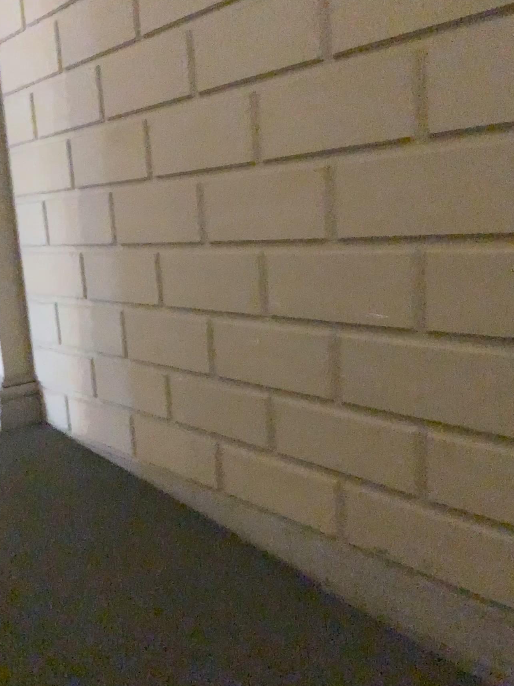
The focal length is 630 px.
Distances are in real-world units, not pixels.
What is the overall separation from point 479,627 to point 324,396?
87 centimetres

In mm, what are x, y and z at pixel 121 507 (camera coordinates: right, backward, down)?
(-629, -2940, 760)

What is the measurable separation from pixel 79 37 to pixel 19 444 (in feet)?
7.21

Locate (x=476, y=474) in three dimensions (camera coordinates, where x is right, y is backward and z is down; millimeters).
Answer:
(651, -1896, 390)

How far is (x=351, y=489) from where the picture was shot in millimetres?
2277

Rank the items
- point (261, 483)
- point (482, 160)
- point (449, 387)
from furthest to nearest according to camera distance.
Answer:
point (261, 483) → point (449, 387) → point (482, 160)

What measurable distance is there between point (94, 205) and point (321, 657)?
7.47ft

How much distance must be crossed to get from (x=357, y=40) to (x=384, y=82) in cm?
17

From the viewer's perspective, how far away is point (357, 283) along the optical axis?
2.09 m

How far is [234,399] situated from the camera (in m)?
2.65

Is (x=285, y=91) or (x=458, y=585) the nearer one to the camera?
(x=458, y=585)

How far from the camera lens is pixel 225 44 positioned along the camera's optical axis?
2325 millimetres

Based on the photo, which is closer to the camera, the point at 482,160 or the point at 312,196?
the point at 482,160

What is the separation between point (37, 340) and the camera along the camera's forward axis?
389 centimetres

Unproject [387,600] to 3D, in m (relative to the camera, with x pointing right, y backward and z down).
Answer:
(0.45, -2.22, 0.89)

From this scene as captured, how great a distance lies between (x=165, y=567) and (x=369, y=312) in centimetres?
128

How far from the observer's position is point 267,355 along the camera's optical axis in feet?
8.07

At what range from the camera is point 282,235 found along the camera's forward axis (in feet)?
7.52

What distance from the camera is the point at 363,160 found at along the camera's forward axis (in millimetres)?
1987

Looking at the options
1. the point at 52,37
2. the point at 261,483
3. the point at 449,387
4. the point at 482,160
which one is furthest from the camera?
the point at 52,37

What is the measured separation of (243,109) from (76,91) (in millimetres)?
1222

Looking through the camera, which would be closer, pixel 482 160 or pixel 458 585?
pixel 482 160

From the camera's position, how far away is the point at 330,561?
2.39 m
